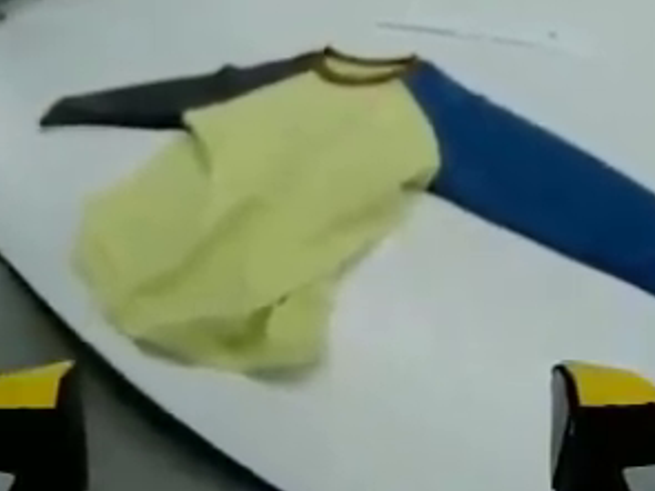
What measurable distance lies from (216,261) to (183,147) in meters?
0.193

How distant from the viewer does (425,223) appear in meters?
0.385

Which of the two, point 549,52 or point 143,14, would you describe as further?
point 143,14

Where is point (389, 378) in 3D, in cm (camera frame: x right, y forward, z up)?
(4.1, 30.5, -9.0)

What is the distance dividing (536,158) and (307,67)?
0.324 meters

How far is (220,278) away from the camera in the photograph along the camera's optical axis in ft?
1.223

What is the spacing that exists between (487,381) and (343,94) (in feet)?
1.202

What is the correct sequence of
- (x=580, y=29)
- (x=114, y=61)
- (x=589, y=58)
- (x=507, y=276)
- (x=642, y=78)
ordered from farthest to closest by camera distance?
(x=114, y=61) → (x=580, y=29) → (x=589, y=58) → (x=642, y=78) → (x=507, y=276)

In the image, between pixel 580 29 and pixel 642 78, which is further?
pixel 580 29

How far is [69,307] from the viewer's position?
0.390 m

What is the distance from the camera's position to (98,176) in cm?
51.6

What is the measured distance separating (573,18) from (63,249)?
0.736m

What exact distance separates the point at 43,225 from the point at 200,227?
22.5 centimetres

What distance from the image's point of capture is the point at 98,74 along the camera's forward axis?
0.733 m

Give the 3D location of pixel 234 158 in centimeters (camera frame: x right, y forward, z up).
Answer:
(-9.3, 45.8, 8.5)

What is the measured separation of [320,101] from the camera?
0.527 metres

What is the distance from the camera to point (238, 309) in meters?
0.335

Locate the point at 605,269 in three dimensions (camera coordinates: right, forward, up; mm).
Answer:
(210, 316, -26)

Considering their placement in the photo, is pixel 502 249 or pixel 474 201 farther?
pixel 474 201

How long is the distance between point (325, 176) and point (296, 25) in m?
0.401

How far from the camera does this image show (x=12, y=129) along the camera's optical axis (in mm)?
667

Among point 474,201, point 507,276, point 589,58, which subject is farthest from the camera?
point 589,58

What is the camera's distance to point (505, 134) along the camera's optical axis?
432mm
